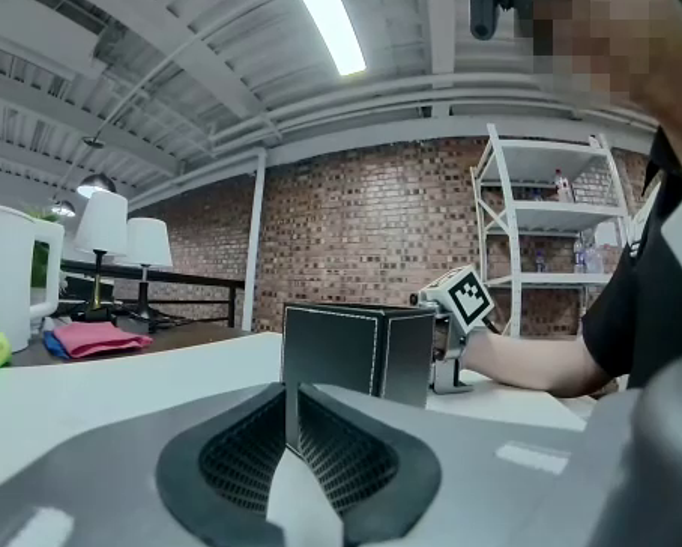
For the spot at pixel (284, 145) and the spot at pixel (376, 292), whose distance to the camera is larger? Answer: The spot at pixel (284, 145) is the more distant one.
For the spot at pixel (407, 120) and the spot at pixel (454, 397), whose distance to the camera is larger? Answer: The spot at pixel (407, 120) is the more distant one.
Guess how far the spot at pixel (385, 132) is from the lens. Answer: Roughly 1.92m.
Estimate the distance that separates the spot at pixel (385, 132) and the spot at pixel (454, 397). Answer: Estimated: 2.21m.
